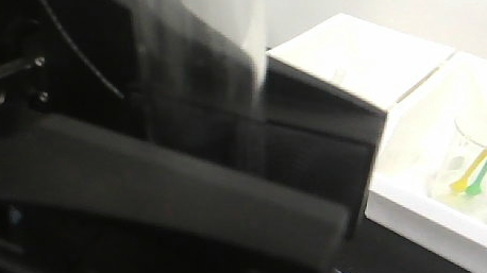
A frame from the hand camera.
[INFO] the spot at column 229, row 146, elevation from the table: 32cm
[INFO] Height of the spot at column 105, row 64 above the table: 32cm
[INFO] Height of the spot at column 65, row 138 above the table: 33cm
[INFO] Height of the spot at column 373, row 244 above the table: 0cm
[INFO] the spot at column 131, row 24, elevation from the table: 33cm
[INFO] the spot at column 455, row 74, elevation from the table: 9cm
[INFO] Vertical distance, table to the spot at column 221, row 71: 33cm
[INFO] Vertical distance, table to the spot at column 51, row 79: 32cm
